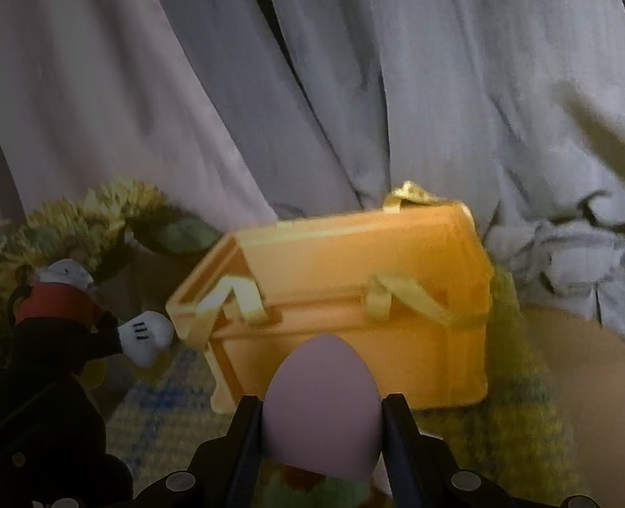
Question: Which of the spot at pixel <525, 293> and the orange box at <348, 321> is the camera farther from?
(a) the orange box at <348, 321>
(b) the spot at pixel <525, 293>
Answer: b

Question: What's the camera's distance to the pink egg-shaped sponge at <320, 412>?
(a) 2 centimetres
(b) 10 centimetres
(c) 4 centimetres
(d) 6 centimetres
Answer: b

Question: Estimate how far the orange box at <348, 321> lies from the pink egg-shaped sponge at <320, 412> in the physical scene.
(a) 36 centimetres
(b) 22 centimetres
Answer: b

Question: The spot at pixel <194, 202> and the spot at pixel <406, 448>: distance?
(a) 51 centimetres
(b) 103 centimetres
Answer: a

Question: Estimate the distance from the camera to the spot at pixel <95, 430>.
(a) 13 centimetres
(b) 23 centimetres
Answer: a

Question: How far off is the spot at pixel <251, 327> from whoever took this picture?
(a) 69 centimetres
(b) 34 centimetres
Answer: b

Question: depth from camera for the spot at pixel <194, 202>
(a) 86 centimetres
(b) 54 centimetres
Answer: b

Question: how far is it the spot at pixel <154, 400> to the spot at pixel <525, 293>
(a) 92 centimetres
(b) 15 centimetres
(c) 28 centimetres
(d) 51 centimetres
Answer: d

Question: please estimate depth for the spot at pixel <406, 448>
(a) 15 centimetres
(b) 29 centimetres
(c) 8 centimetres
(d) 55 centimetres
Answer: c

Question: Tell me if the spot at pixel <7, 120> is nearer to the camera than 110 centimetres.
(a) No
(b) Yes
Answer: b

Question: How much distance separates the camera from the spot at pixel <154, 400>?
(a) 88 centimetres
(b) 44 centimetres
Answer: b

